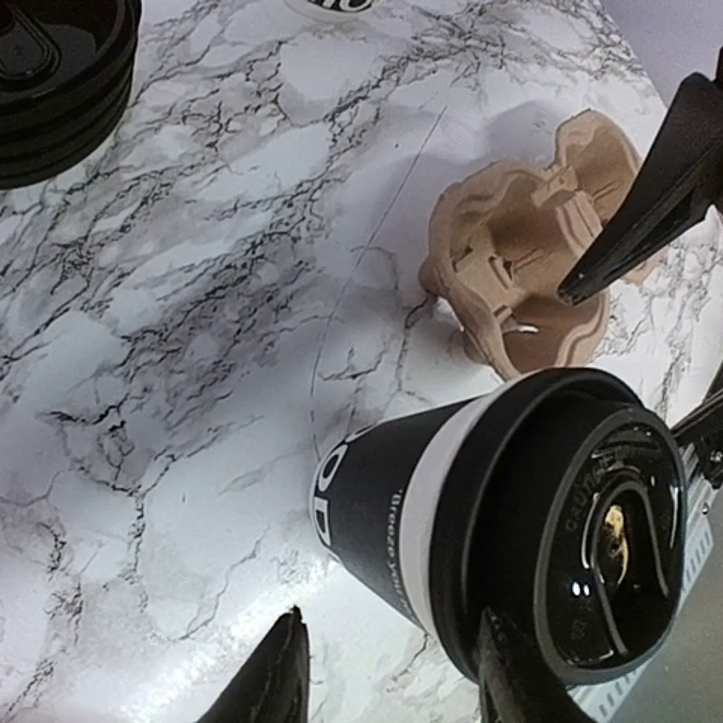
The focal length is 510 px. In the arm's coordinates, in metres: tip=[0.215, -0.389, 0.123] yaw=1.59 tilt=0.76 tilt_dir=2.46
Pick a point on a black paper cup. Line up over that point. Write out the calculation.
Black paper cup: at (461, 508)
Spot straight below the gripper: (246, 540)
Offset right in the image ~ 0.013 m
Offset up in the image ~ 0.026 m
Image right, in the arm's axes = (cos(yaw), sin(yaw)) = (cos(1.59), sin(1.59)) = (-0.019, 1.000)
Image up, in the arm's axes = (-sin(yaw), cos(yaw)) = (-1.000, -0.019)
Move = offset right * image right + offset up * image up = 0.013 * (-0.019, 1.000) + 0.026 * (-1.000, -0.019) = (-0.026, 0.013) m
Target = tip + move = (0.215, -0.389) + (-0.026, 0.013) = (0.189, -0.376) m
Distance to move = sqrt((-0.026)**2 + 0.013**2) = 0.029 m
Lined up before moving (within 0.02 m)? 0.029 >= 0.02, so no
